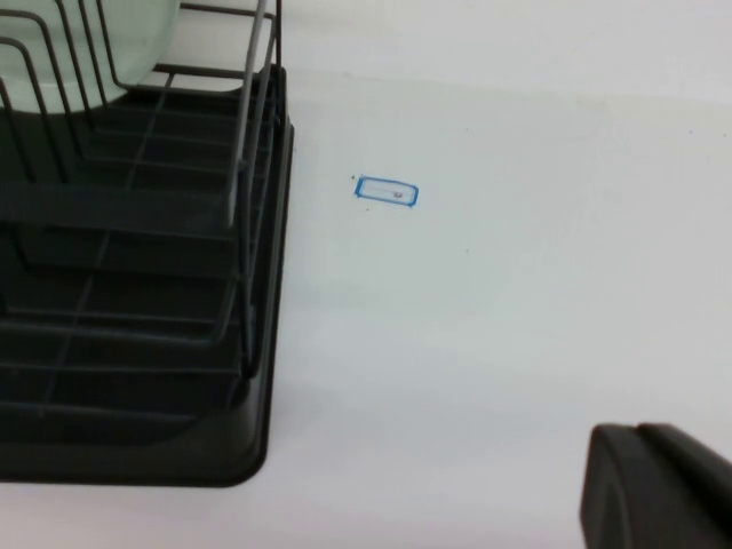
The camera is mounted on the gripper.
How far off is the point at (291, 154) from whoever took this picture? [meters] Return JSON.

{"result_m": 0.443}

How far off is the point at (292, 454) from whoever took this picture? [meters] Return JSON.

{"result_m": 0.280}

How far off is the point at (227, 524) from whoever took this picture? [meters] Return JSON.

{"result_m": 0.255}

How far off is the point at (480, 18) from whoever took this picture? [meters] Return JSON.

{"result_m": 0.515}

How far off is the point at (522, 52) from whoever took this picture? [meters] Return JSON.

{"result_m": 0.530}

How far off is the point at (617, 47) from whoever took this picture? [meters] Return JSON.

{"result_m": 0.530}

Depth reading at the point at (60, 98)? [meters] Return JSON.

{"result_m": 0.410}

